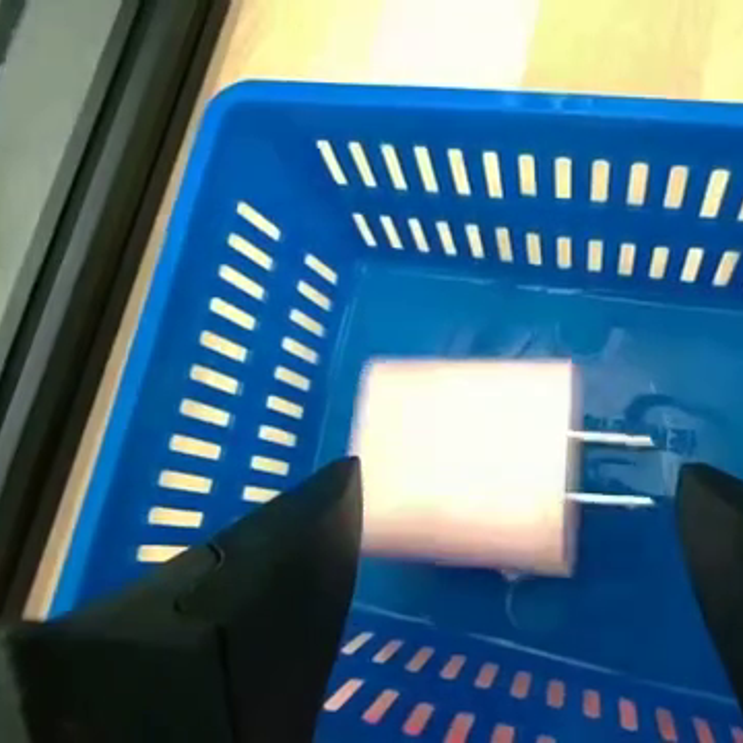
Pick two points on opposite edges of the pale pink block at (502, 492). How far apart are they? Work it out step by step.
Actual size: about 4.0 cm
Endpoints: (502, 360), (502, 570)
Size in the image = 570 - 360 = 210 px
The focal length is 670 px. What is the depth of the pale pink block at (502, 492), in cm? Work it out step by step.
Depth = focal length * actual size / size in the image = 670 * 4.0 / 210 = 12.8 cm
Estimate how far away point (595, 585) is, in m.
0.142
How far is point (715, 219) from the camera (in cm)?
12.9
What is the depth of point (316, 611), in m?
0.084
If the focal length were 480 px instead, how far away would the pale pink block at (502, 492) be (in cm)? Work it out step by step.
Depth = focal length * actual size / size in the image = 480 * 4.0 / 210 = 9.1 cm
